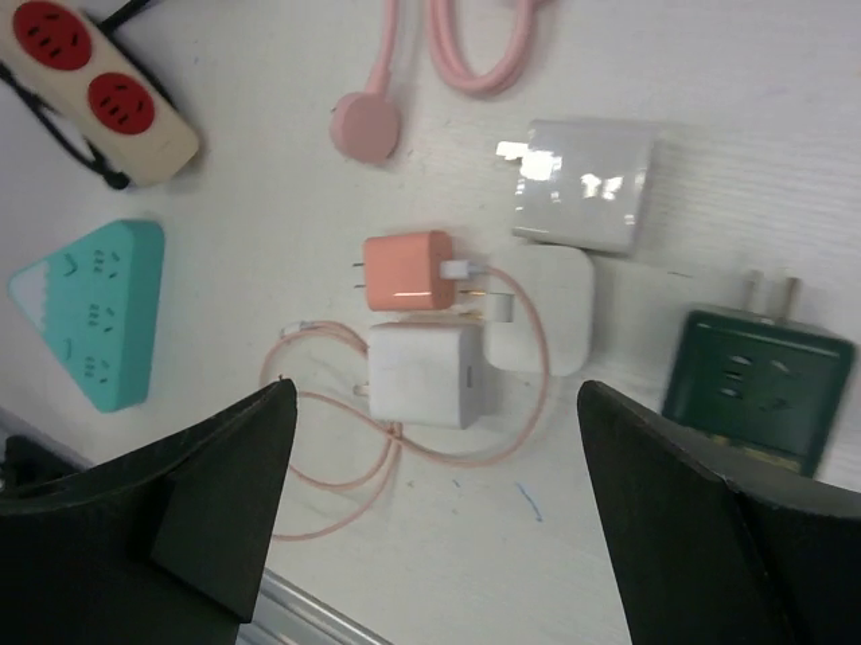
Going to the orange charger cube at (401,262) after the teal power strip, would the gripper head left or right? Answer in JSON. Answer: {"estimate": "right"}
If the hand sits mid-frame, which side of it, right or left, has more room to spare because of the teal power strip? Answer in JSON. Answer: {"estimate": "right"}
